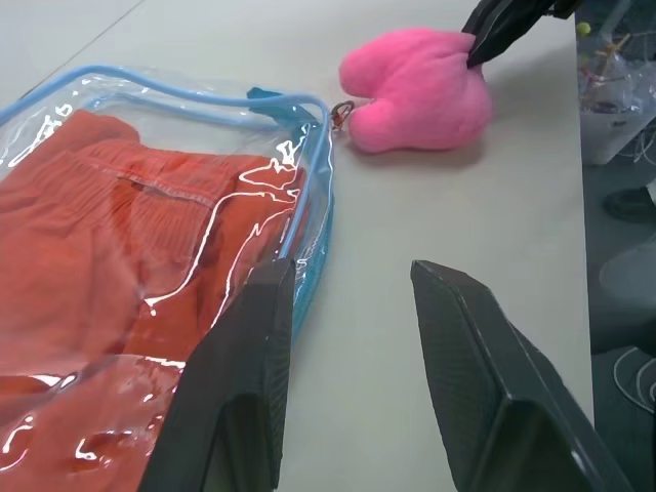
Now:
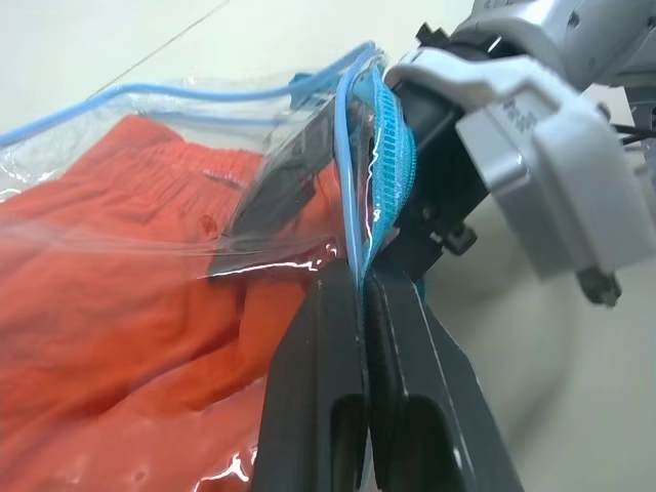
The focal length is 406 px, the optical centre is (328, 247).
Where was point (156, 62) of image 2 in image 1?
out of view
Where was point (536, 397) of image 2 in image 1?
[482, 214]
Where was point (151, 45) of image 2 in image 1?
out of view
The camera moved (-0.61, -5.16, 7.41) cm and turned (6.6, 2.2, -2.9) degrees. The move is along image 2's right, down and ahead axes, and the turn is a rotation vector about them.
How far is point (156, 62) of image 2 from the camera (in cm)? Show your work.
Match in image 1: out of view, so can't triangulate
Depth ≈ 37.1 cm
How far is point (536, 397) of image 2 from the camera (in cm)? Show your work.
Match in image 1: (482, 214)
Lens distortion: small
With the camera's turn undone = (482, 214) rotated by (-6.6, -2.2, 2.9) degrees = (464, 268)
Disparity in y = 268 − 397 = -129 px
Pixels from centre = 268 − 247 = 21 px
Depth = (focal length × move down − pixels from centre × move ahead) / disparity = (406 × (-5.16) − 21 × 7.41) / (-129) = (-2094.96 − 155.61) / (-129) = -2250.57 / (-129) = 17.4 cm
